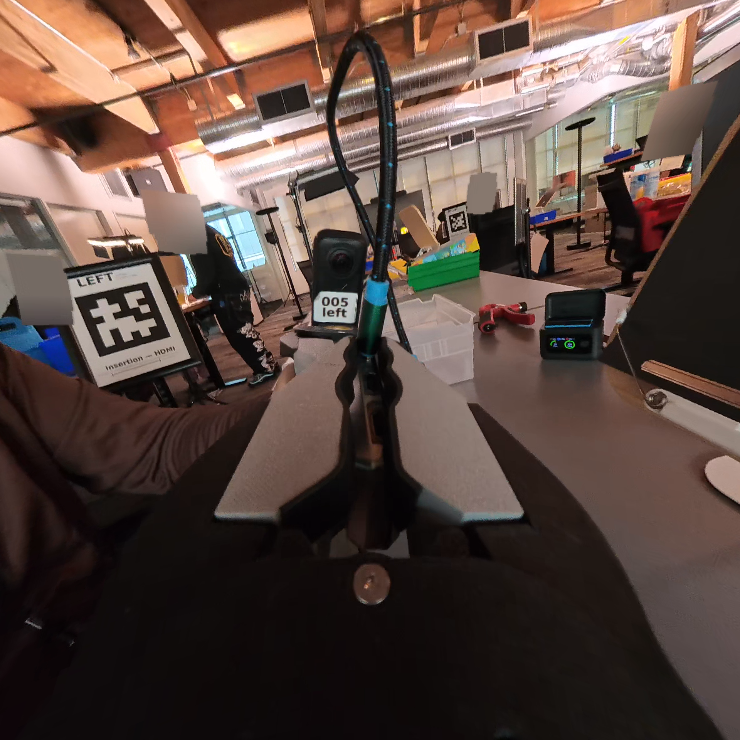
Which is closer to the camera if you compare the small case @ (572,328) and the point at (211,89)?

The small case @ (572,328) is closest.

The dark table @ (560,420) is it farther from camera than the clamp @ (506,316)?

no

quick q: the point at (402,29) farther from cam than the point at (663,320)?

yes

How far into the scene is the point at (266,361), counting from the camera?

I'd say 2.98 metres.

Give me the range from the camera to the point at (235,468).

The camera is 0.07 metres from the point at (235,468).

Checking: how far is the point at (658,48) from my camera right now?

It's about 4.50 metres away.

